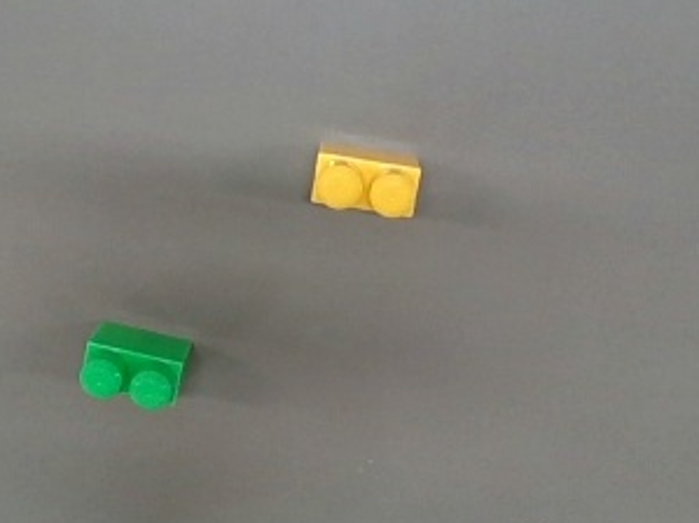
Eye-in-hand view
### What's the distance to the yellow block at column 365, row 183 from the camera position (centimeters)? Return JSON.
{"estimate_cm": 54.5}

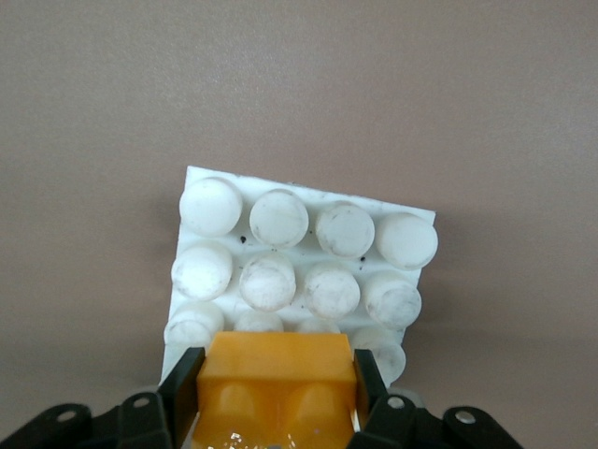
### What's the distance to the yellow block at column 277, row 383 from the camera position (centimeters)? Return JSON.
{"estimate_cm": 13.6}

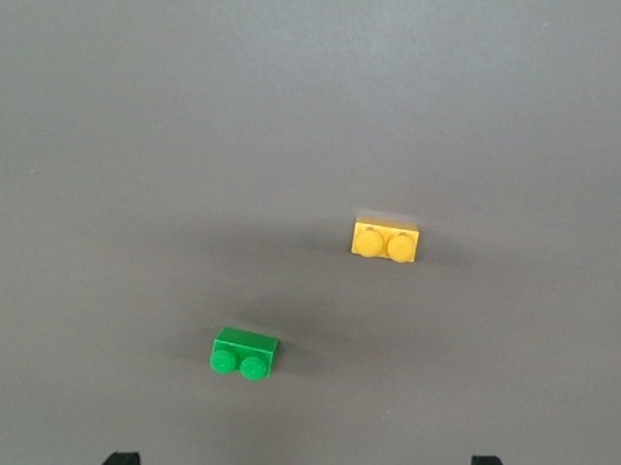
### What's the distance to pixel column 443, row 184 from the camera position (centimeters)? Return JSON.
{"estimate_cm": 56.3}

